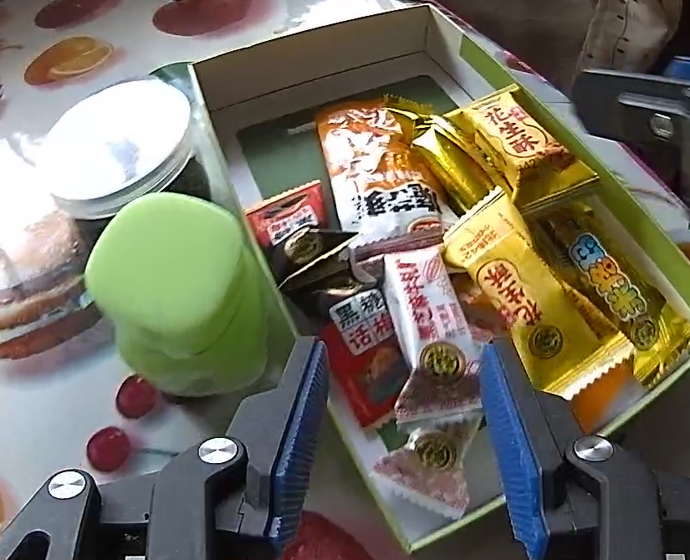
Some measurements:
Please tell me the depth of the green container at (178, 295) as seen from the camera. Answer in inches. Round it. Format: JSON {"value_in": 6}
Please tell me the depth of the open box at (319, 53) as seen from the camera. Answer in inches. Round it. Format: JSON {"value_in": 11}
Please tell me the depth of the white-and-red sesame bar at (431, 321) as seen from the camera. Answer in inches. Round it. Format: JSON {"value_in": 6}
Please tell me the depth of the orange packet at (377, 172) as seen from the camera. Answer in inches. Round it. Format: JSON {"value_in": 9}
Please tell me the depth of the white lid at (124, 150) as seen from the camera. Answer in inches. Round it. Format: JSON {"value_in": 7}
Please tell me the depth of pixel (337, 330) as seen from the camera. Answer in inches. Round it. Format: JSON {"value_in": 7}
